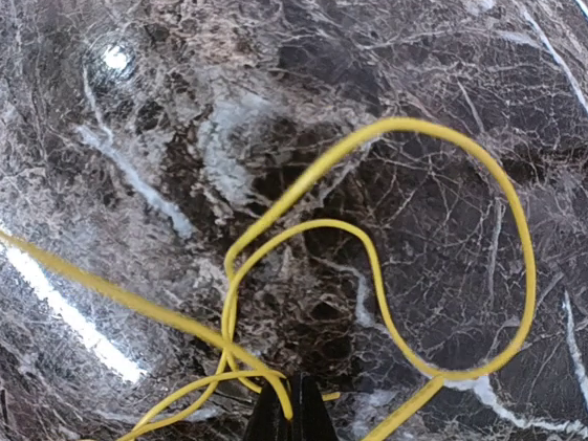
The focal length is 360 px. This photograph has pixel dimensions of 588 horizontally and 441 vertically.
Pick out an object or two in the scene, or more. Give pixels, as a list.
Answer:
- yellow cable [382,271]

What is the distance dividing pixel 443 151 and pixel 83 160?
0.11 metres

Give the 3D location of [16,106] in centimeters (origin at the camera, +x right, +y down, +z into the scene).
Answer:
(-8.9, -3.6, 8.7)

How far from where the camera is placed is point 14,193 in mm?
89

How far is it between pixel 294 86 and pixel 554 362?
0.460 ft

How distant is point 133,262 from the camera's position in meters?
0.09

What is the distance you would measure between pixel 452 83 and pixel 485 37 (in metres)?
0.03

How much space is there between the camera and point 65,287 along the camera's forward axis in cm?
9.2

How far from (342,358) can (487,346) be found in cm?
5.2

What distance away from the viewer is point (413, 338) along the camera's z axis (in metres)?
0.10

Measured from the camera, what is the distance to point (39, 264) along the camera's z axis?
0.297 feet

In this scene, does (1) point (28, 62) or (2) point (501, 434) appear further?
(2) point (501, 434)

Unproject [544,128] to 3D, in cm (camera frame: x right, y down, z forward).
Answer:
(8.9, -3.2, 10.3)

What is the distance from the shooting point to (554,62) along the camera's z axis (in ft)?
0.34

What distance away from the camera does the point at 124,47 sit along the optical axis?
0.09 meters

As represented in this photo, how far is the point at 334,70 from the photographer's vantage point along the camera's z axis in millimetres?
96
